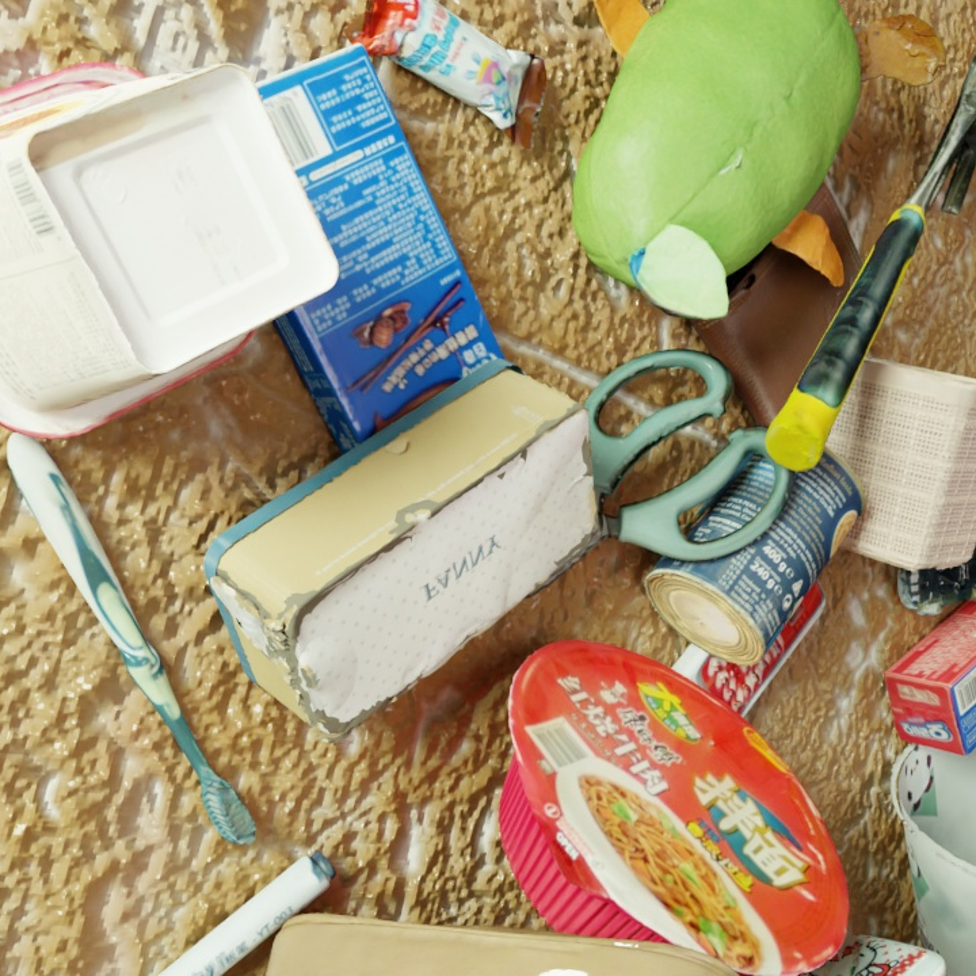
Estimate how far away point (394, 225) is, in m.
0.517
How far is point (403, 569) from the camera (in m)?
0.500
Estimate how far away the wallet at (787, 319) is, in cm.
71.6
